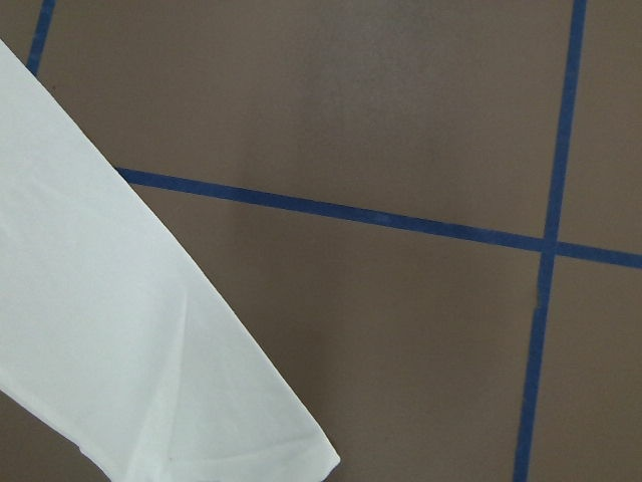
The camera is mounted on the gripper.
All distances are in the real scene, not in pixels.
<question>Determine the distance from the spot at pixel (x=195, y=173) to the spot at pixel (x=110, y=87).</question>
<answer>It comes to 3.6 inches.</answer>
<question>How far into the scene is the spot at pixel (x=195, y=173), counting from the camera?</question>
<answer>That's 13.3 inches.</answer>
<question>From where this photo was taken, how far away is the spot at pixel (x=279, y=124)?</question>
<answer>The depth is 13.4 inches.</answer>
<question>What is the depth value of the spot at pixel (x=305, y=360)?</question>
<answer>It's 12.8 inches away.</answer>
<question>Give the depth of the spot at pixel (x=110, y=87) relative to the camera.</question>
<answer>Depth: 13.6 inches.</answer>
